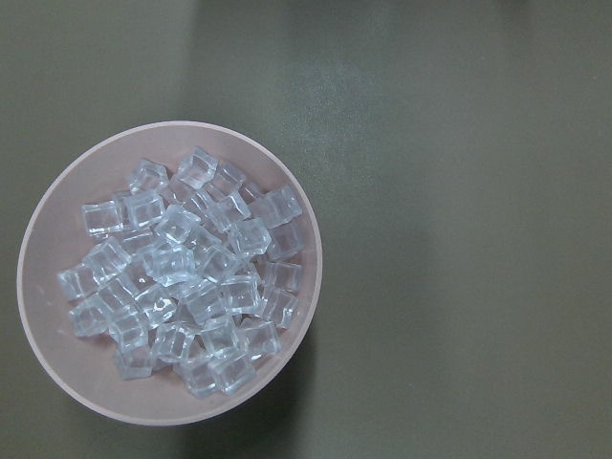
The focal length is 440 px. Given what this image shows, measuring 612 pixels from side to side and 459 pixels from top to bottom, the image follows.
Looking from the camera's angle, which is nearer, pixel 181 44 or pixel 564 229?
pixel 564 229

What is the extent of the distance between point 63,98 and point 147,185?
0.558ft

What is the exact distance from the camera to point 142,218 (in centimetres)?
33.4

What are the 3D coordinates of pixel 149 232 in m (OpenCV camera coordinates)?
(-0.119, 0.004, 0.333)

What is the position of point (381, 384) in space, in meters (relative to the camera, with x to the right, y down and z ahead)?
(0.061, 0.129, 0.363)

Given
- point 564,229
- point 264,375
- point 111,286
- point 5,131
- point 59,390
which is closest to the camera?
point 264,375

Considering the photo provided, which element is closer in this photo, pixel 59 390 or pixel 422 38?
pixel 59 390

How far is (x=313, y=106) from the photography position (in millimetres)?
420

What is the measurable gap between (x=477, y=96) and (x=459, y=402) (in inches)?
10.90

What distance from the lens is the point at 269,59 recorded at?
432 millimetres

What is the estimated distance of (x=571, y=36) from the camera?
1.425ft

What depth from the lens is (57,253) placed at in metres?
0.32

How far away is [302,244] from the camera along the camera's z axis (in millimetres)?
325

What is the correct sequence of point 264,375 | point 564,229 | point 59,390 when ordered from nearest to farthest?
point 264,375, point 59,390, point 564,229

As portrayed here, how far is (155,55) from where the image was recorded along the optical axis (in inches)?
17.12

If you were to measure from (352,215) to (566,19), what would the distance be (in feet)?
0.97

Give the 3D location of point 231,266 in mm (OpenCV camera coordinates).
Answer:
(-55, 28, 326)

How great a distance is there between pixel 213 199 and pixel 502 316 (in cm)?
25.8

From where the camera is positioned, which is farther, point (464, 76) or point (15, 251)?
point (464, 76)

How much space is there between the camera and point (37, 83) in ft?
1.41

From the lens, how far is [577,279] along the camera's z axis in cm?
38.0

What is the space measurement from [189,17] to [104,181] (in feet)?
0.69

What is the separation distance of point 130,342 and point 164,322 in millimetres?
27
